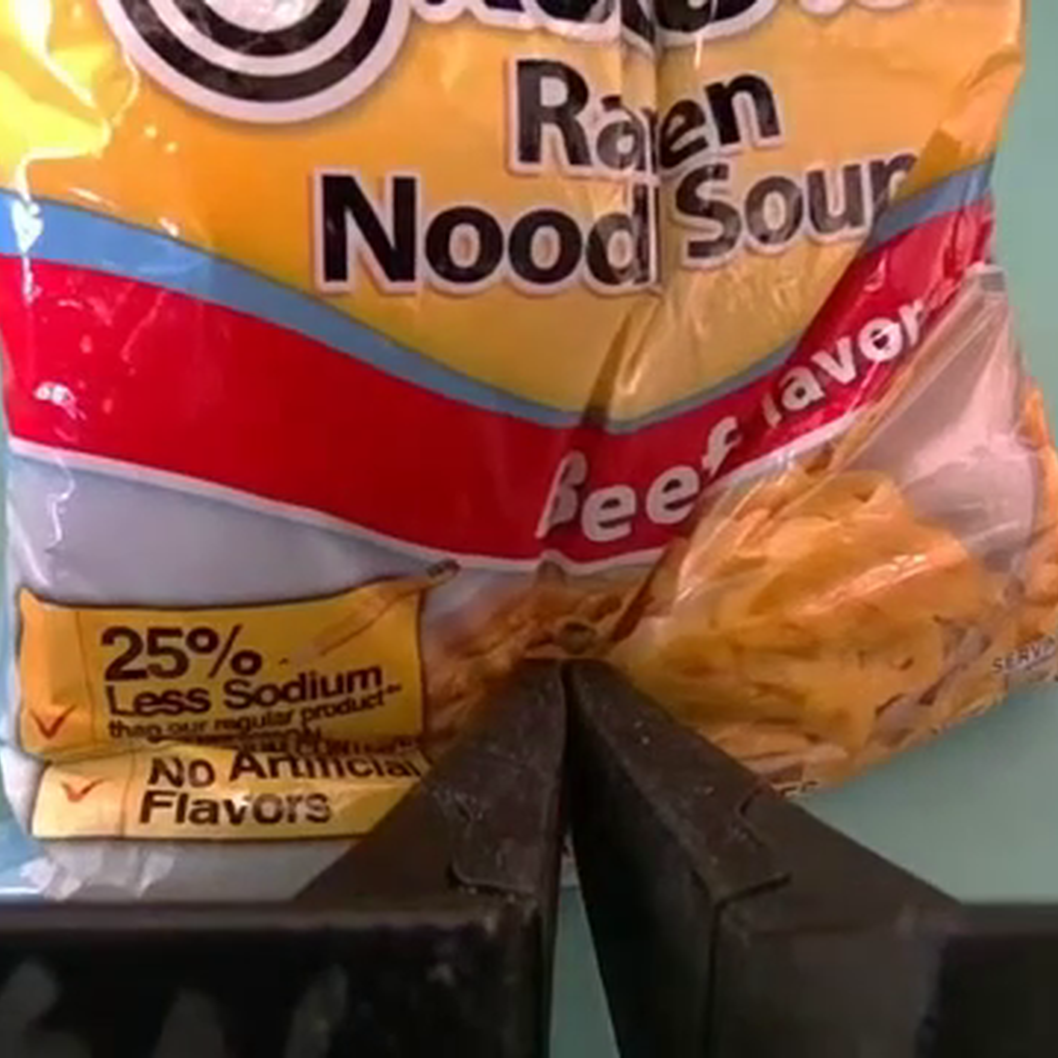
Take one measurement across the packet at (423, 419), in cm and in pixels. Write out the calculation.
Physical size ≈ 9.9 cm
Opposite edges: (10, 455), (1020, 369)
Size in the image = √((1020 − 10)² + (455 − 369)²) = 1014 px
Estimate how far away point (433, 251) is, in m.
0.079
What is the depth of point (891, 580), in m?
0.097
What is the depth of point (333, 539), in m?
0.085
